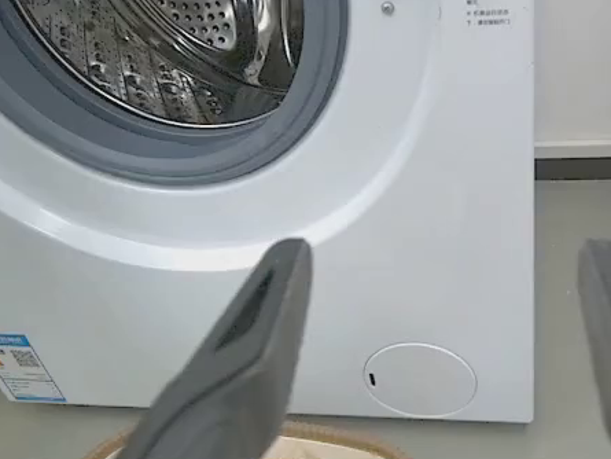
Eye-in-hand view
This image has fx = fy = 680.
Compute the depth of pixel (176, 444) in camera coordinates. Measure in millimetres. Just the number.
77
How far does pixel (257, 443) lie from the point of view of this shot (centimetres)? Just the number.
8.7
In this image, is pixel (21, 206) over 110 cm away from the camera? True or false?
false
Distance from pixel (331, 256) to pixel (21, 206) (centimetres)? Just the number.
29.3
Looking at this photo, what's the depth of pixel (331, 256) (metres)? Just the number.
0.592
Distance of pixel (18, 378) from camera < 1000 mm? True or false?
true
